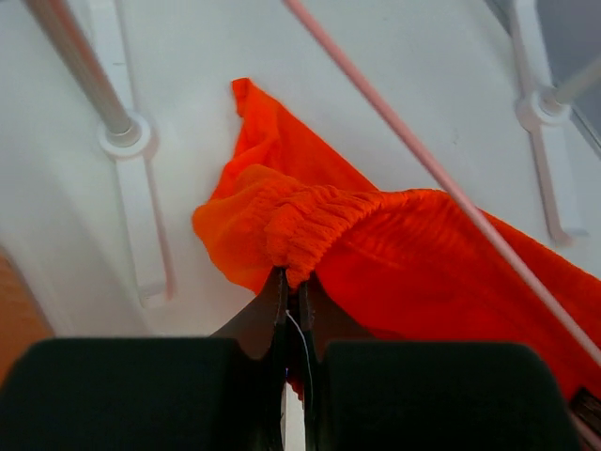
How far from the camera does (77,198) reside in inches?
15.25

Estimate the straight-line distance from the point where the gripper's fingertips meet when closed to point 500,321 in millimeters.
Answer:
123

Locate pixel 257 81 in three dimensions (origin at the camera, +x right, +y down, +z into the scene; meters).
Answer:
(-0.054, -0.182, 0.449)

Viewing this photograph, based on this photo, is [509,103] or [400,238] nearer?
[400,238]

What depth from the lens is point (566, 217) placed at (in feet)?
1.453

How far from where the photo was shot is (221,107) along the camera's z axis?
17.10 inches

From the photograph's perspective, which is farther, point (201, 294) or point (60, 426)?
point (201, 294)

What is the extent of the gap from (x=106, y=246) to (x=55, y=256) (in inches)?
1.95

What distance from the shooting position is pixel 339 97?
0.460 m

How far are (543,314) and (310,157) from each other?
0.279m

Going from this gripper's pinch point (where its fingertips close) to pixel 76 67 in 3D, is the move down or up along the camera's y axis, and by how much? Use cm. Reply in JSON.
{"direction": "up", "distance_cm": 13.9}

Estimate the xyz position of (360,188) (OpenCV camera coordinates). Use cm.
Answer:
(6.5, -4.5, 40.7)

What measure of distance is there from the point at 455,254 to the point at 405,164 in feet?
0.926

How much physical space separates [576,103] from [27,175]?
69.8 centimetres

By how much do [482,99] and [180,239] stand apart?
0.429m

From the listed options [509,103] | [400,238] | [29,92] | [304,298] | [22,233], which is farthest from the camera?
[509,103]

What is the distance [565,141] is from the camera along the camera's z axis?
494mm

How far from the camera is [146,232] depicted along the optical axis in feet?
1.228

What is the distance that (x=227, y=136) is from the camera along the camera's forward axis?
427mm

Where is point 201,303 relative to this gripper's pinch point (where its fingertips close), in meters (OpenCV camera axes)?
(-0.103, 0.058, 0.233)

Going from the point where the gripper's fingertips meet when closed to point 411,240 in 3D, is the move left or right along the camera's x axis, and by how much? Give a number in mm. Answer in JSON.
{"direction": "right", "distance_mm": 58}

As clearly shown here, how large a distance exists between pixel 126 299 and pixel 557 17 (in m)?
0.679

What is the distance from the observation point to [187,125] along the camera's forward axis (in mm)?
424

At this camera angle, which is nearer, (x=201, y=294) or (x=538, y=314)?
(x=538, y=314)

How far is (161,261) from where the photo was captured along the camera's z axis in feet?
1.213

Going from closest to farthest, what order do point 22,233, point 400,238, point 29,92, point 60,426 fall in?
point 60,426
point 400,238
point 22,233
point 29,92

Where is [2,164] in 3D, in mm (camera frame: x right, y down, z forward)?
(-319, -68, 385)
